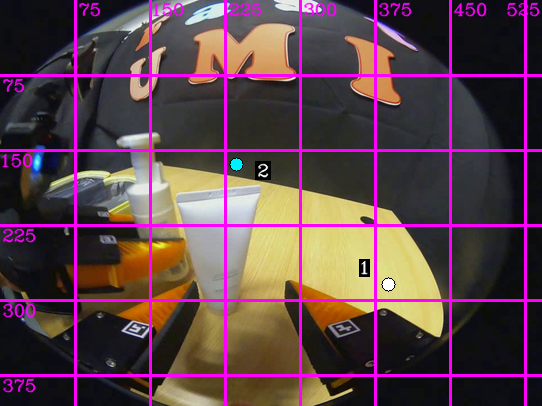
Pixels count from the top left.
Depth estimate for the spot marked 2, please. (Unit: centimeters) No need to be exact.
Somewhere near 65 cm.
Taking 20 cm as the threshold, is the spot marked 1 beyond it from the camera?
yes
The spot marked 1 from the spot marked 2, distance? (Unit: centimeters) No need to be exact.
approx 61 cm
